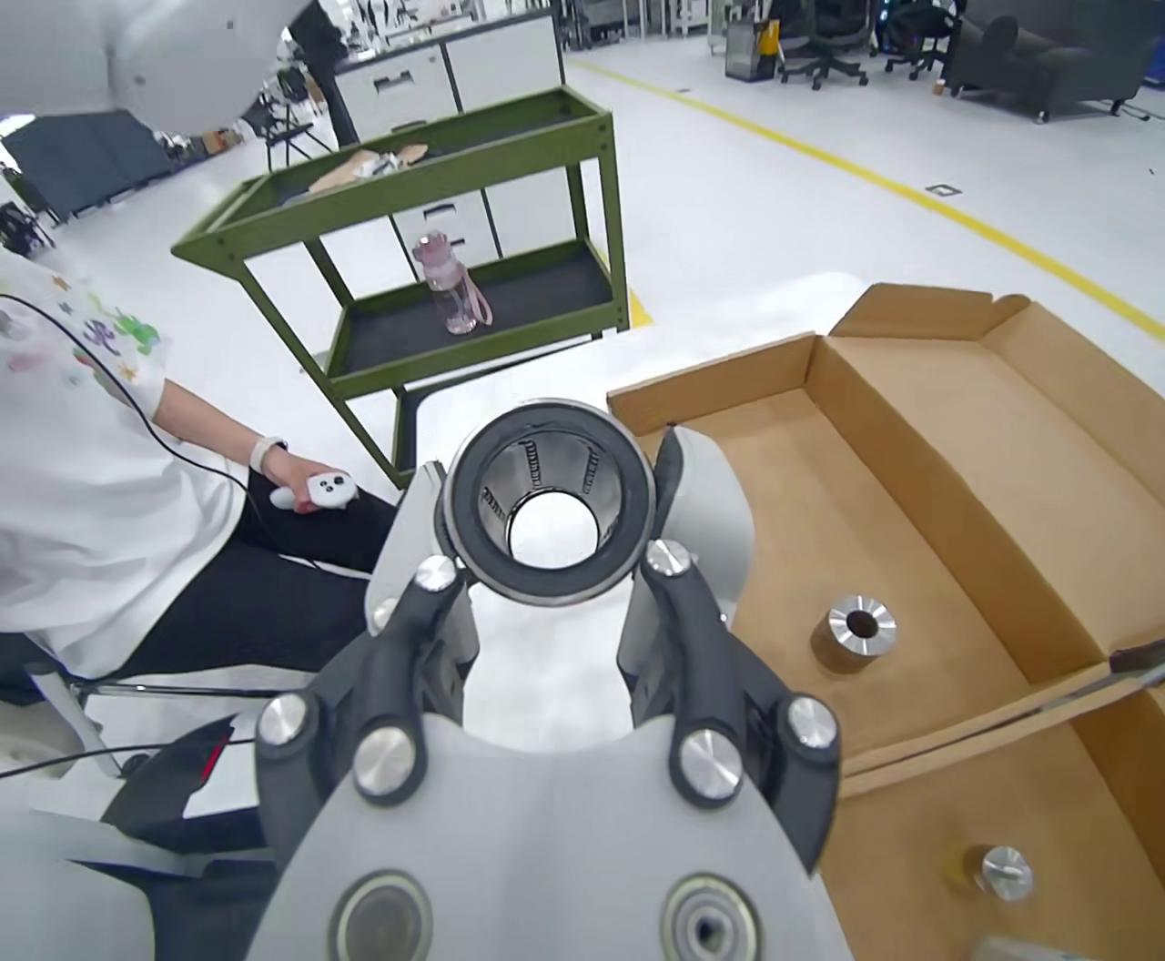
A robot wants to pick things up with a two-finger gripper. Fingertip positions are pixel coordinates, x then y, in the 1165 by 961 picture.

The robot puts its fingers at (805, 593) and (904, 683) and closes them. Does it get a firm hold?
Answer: Yes

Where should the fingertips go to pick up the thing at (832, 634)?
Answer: [[813, 606], [890, 673]]

